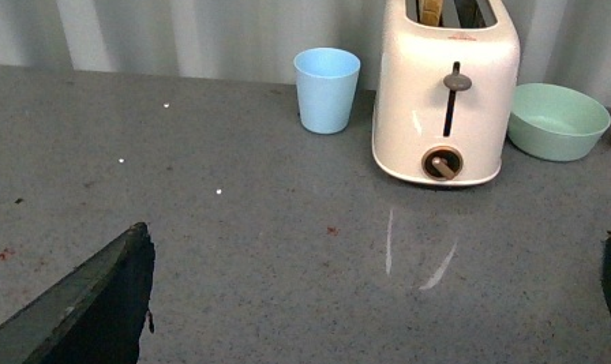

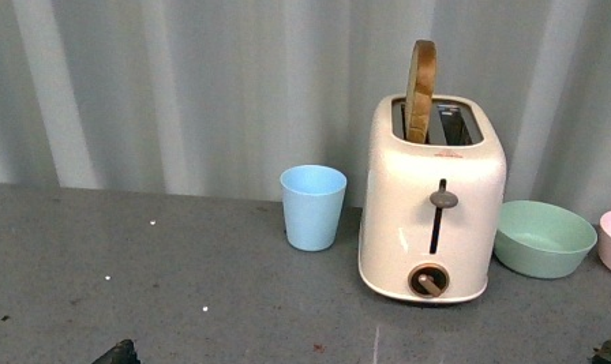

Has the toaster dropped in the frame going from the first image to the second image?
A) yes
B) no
A) yes
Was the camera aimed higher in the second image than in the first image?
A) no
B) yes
B) yes
